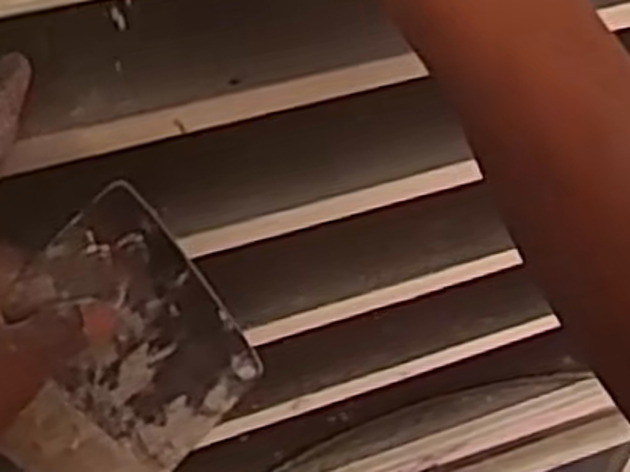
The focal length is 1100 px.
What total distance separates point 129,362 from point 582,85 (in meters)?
0.250

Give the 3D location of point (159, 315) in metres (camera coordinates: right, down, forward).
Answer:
(-0.069, 0.036, 0.498)

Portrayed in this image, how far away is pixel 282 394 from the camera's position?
0.664m

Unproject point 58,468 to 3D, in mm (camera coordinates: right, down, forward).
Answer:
(-113, 103, 493)

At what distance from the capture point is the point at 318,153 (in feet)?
1.944

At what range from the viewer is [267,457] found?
0.736 m

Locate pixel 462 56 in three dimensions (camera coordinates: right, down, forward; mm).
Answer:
(47, -57, 348)

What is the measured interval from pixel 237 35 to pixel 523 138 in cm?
16.8

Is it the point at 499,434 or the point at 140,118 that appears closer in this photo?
the point at 140,118

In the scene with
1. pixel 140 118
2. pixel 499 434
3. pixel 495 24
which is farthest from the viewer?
pixel 499 434

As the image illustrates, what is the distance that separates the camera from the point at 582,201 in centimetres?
36.5

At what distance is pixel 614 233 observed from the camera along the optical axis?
14.44 inches

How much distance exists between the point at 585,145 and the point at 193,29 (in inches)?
7.73

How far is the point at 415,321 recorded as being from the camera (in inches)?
26.62

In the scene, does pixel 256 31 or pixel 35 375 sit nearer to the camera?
pixel 35 375

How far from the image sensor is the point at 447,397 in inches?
29.94

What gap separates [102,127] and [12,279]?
3.29 inches

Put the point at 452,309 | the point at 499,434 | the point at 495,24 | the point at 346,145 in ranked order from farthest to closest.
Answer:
the point at 499,434 > the point at 452,309 > the point at 346,145 > the point at 495,24

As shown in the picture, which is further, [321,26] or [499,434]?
[499,434]

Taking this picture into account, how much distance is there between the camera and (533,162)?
1.197 feet

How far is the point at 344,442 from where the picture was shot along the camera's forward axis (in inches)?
29.56

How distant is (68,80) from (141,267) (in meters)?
0.084

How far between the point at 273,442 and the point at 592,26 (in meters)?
0.445
